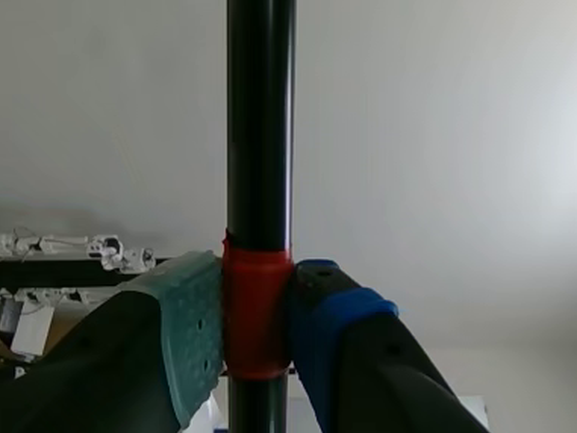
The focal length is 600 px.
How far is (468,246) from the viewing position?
1.748 m

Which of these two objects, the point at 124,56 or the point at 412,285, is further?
the point at 412,285

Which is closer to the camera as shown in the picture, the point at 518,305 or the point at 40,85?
the point at 40,85

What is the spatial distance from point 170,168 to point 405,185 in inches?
23.99

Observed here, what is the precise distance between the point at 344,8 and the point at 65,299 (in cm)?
120.5

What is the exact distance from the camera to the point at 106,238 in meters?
1.597

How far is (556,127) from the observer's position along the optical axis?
1.387m

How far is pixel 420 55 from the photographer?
4.130 ft

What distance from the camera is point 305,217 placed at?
5.497ft

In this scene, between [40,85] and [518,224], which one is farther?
[518,224]

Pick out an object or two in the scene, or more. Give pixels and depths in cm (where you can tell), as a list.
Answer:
- thin black rod [259, 80]
- glowing white wall [499, 127]: 140.0 cm

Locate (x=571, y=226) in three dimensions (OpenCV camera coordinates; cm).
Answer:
(81.0, 2.8, 165.9)

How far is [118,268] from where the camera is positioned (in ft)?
5.389

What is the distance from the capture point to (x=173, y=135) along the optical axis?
1.455 metres

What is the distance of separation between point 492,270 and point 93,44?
1.300 meters

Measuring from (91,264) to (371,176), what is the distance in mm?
814

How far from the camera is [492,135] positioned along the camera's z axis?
1418 millimetres

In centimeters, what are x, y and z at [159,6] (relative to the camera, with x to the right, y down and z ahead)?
(-25.1, -40.8, 119.8)
